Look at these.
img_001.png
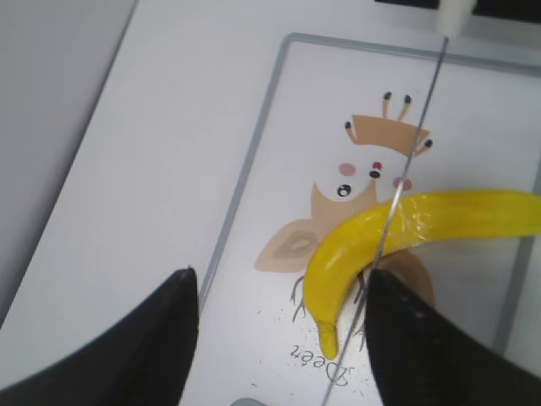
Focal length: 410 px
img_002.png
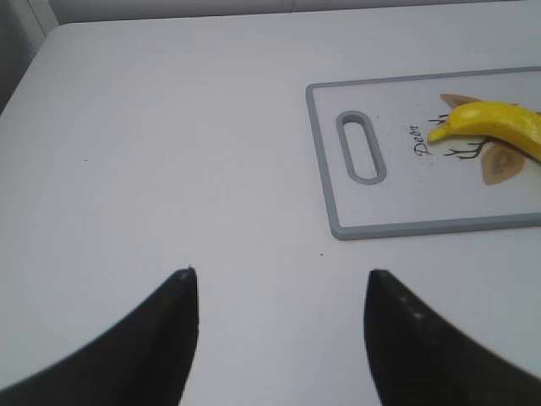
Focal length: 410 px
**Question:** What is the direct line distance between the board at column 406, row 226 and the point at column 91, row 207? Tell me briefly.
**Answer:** Roughly 31.2 cm.

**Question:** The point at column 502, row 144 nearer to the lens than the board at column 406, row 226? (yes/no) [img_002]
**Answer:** no

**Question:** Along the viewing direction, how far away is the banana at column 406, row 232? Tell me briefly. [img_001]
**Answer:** Depth: 28.4 cm.

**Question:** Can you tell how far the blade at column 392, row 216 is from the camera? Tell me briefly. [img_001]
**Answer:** 28.6 cm.

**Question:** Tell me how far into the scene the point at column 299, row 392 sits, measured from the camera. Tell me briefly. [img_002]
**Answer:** 30.8 cm, roughly.

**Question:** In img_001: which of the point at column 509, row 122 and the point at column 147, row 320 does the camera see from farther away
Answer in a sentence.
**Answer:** The point at column 509, row 122 is farther.

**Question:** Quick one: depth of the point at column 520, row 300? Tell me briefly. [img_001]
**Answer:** Estimated at 28.5 cm.

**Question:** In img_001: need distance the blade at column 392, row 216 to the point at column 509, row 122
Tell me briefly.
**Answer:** Roughly 11.5 cm in a straight line.

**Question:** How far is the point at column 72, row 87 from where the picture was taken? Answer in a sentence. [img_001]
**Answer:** I'd say 40.7 cm.

